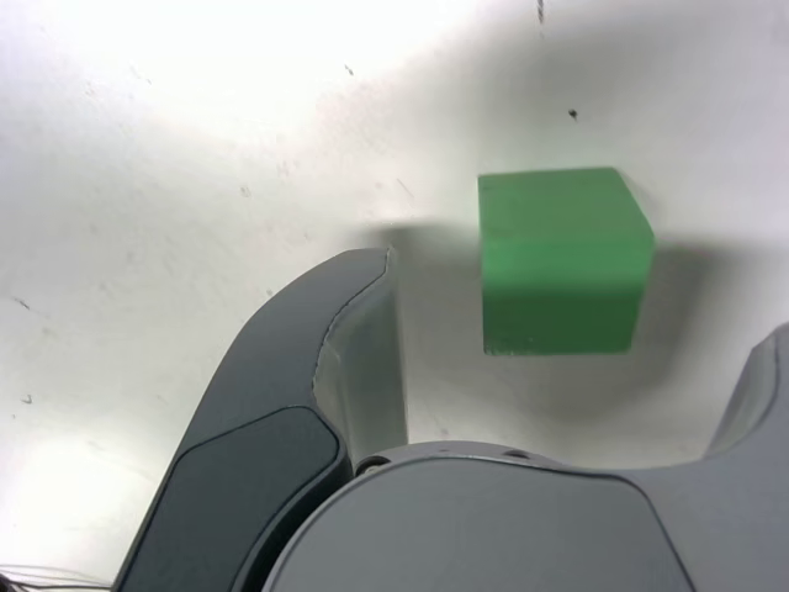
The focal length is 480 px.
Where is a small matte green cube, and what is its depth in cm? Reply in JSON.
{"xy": [560, 260], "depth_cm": 11.8}
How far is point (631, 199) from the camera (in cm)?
12.7
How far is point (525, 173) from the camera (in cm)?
14.6
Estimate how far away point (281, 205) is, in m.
0.163
